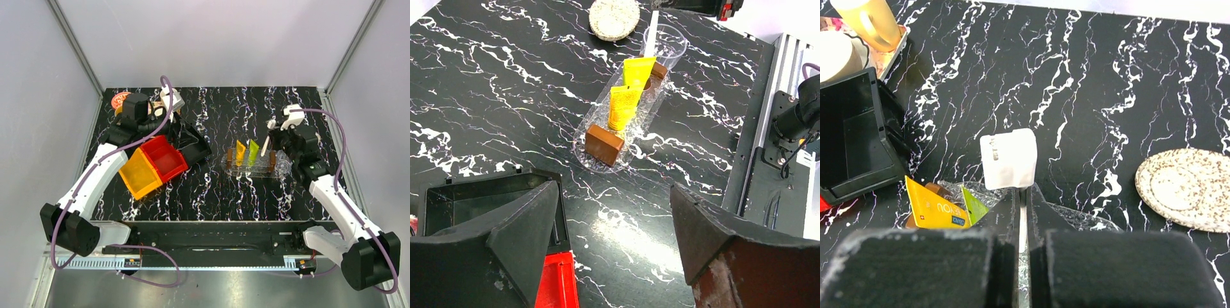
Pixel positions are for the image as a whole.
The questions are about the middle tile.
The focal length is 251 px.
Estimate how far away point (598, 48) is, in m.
0.550
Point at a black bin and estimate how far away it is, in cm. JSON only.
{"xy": [468, 196], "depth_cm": 38.2}
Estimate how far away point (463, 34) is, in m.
0.508
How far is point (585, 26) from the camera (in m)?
0.569
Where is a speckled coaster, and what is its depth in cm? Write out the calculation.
Pixel: (613, 15)
Endpoints: (588, 21), (637, 21)
Span in the image = 637 − 588 = 49 px
Physical span ≈ 11.7 cm
Distance from the camera = focal length × physical span ÷ span in the image = 251 × 11.7 ÷ 49 = 59.9 cm
